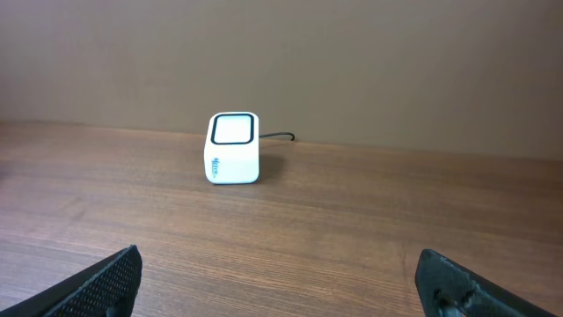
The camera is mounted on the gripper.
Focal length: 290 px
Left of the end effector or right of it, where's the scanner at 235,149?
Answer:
Left.
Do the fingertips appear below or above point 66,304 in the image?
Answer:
Above.
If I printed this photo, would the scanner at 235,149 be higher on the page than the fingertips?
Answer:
Yes.
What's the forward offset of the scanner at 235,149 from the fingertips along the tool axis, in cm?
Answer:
35.1 cm.
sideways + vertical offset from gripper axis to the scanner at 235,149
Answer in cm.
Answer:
Left by 7.2 cm, down by 10.7 cm.
